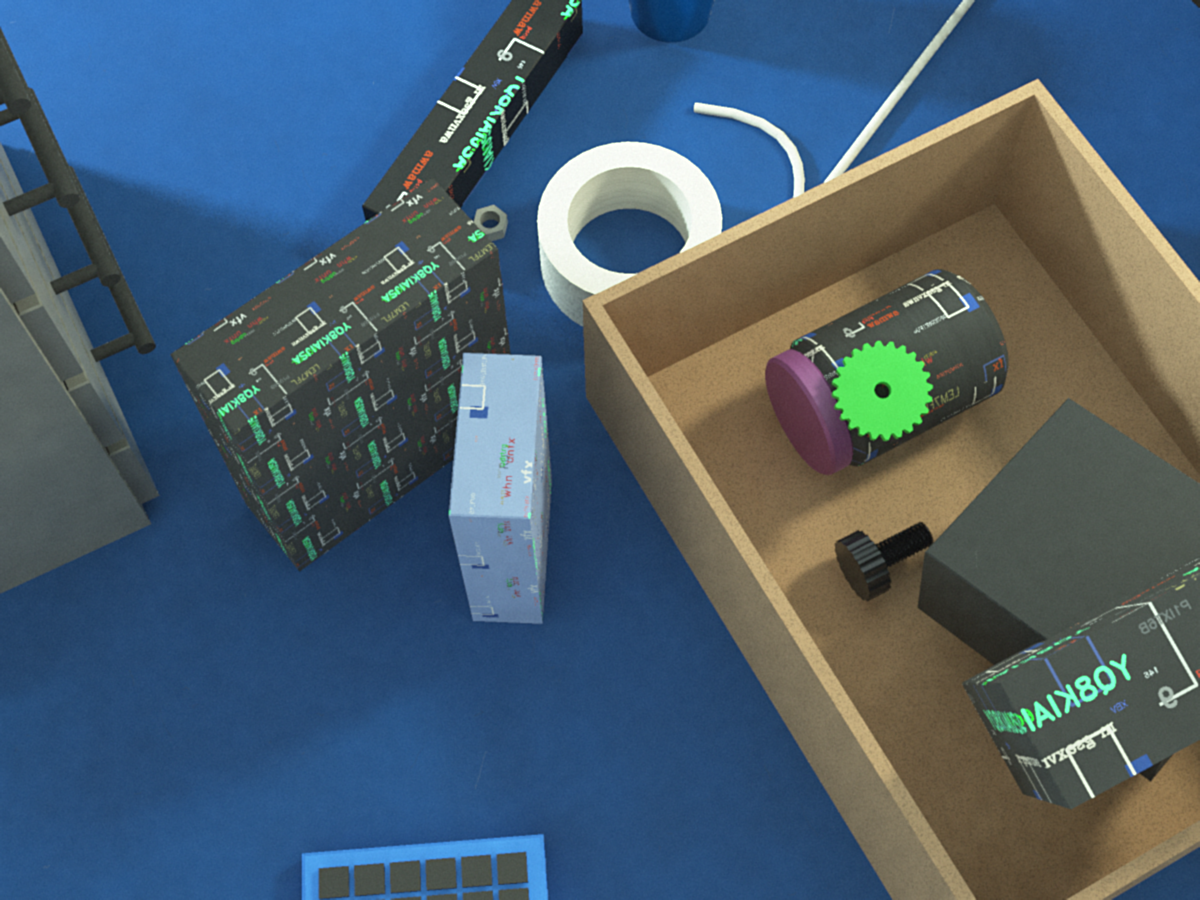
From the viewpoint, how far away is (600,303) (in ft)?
3.140

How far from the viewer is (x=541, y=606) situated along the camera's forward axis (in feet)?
3.248

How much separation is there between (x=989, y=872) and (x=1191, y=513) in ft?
0.723

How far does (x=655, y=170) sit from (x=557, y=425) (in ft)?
0.553

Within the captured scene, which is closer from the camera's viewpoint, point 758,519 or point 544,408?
point 544,408

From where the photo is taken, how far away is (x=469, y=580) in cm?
94.6

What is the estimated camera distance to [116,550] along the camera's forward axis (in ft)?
3.376

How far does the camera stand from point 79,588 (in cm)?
101.9

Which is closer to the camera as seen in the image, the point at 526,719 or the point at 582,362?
the point at 526,719

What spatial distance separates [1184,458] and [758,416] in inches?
9.99

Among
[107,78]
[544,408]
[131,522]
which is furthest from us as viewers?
[107,78]

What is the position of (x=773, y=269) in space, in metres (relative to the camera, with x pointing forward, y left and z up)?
(1.031, -0.102, 0.106)

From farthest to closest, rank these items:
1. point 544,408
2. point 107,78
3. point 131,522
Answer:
point 107,78
point 131,522
point 544,408

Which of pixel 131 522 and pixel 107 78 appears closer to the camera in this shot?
pixel 131 522

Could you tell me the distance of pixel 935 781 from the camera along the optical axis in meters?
0.966

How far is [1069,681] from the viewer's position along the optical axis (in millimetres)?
792

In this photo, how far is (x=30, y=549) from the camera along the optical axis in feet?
3.254

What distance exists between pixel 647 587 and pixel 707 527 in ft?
0.308

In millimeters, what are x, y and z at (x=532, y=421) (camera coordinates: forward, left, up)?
(882, 34, 14)

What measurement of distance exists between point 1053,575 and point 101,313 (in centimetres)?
59.6

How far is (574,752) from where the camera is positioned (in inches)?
38.47

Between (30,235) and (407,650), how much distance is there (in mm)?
315

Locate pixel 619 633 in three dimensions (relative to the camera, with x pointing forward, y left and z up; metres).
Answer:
(1.005, -0.011, -0.105)
